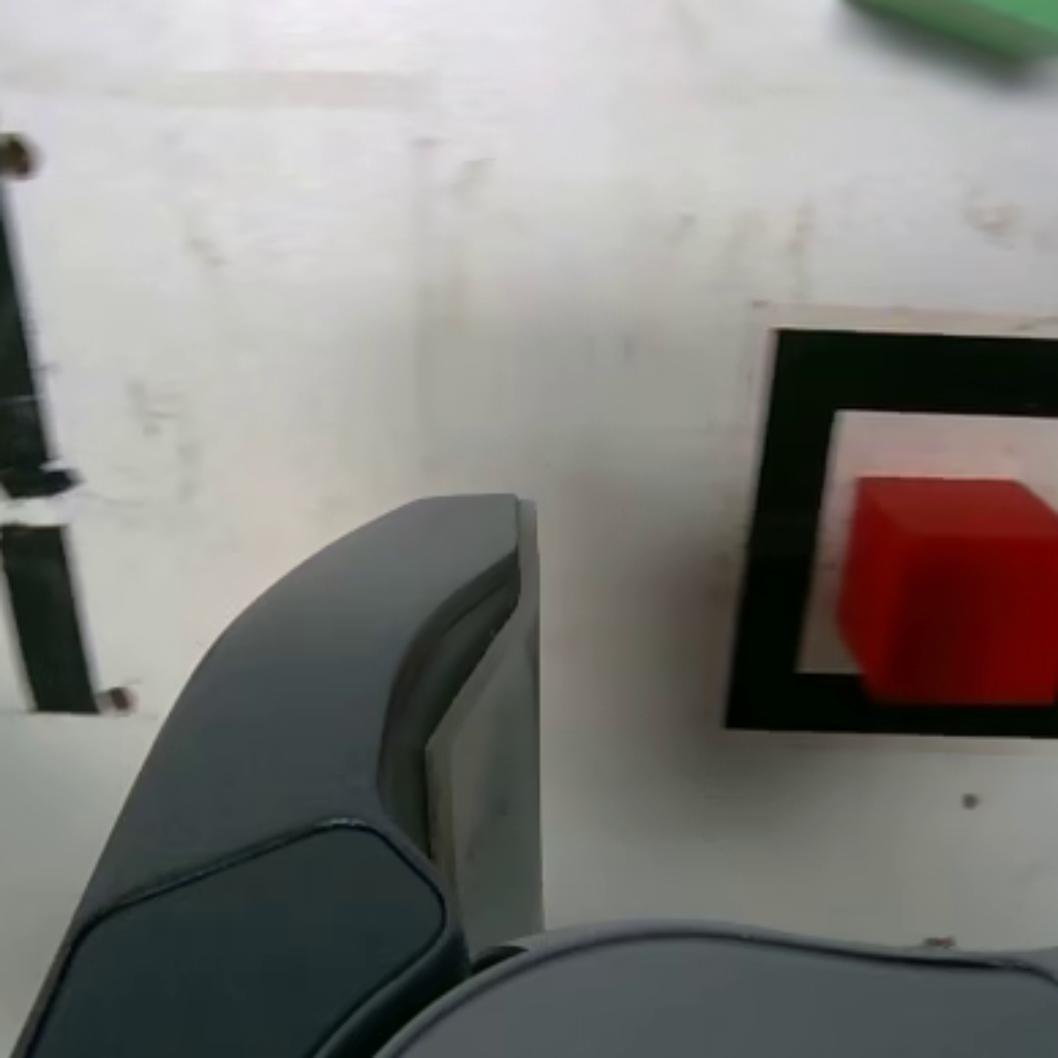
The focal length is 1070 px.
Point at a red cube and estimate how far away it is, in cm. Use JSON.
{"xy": [963, 579], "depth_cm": 22.4}
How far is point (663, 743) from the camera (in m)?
0.290
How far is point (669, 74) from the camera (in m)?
0.217
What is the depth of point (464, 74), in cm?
21.8
